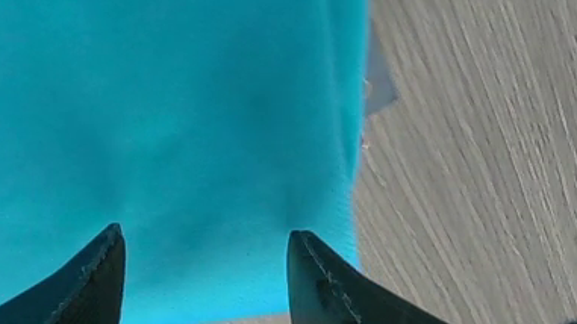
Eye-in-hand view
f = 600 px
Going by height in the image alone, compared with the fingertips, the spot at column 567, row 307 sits lower.
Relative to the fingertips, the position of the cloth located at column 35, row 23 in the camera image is higher.
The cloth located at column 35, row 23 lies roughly 3.0 inches from the fingertips.
